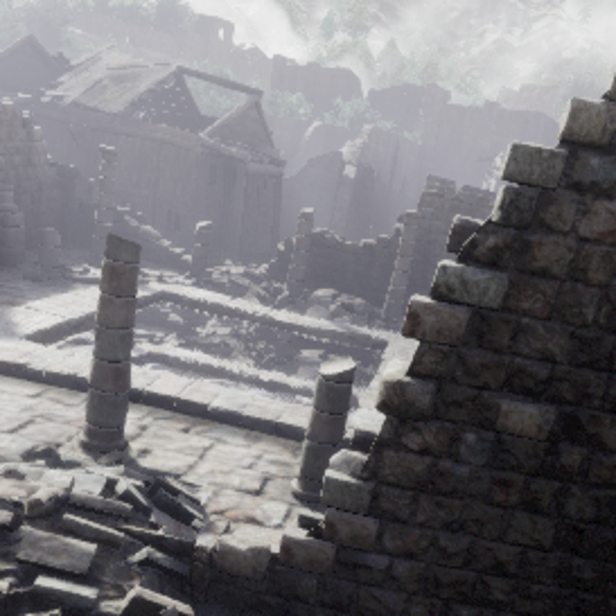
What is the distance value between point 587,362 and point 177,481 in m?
6.37

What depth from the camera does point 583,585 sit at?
740cm

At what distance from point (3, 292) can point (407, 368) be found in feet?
50.2

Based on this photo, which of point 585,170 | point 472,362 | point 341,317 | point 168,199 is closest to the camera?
point 585,170

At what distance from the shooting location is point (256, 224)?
42.4 m

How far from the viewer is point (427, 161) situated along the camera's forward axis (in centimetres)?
6746

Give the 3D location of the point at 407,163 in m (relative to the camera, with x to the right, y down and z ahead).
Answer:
(8.77, -11.99, 62.49)

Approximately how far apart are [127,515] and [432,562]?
369 cm

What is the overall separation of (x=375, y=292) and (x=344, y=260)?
1.65 metres

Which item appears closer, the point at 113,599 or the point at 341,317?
the point at 113,599

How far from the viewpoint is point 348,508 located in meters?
7.69

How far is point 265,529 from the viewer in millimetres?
10073

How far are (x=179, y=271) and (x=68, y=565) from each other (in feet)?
68.4

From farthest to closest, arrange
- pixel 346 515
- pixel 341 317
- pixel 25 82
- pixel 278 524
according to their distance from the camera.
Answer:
pixel 25 82 → pixel 341 317 → pixel 278 524 → pixel 346 515

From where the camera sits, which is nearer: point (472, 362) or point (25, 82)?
point (472, 362)

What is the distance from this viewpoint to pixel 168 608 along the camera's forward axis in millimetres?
7601

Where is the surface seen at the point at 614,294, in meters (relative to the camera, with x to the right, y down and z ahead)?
(3.02, -0.12, 6.83)

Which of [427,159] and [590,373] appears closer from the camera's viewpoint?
[590,373]

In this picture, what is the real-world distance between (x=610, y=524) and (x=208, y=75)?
1442 inches

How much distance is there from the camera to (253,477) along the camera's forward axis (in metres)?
11.6

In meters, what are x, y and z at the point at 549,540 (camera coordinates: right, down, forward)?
(2.64, 2.54, 7.39)

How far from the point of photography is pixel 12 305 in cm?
1882

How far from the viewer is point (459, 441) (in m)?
7.39
